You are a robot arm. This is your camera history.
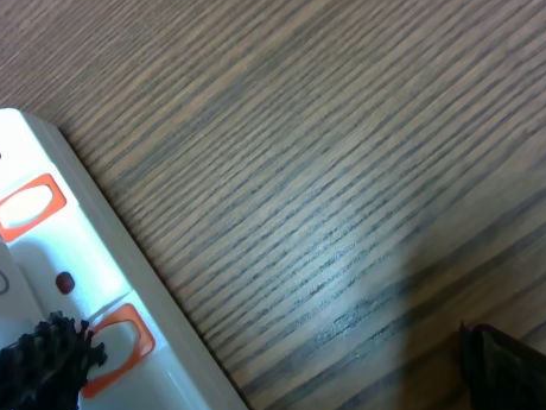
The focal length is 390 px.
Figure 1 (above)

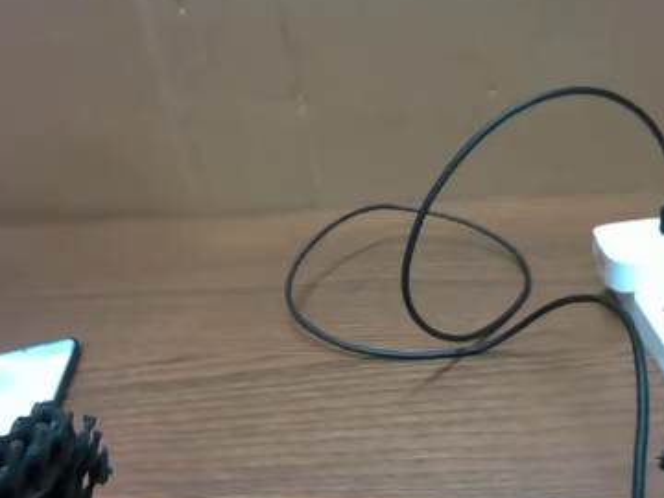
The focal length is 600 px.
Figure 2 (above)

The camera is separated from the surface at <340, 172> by 63.7 cm.
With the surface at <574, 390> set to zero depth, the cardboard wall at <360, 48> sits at 22.1 cm.
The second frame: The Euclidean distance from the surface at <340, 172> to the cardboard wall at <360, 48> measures 13.1 cm.
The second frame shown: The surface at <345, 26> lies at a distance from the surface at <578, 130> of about 24.7 cm.
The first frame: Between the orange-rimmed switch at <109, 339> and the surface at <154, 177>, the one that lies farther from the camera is the surface at <154, 177>.
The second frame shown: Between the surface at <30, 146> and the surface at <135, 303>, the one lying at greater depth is the surface at <30, 146>.
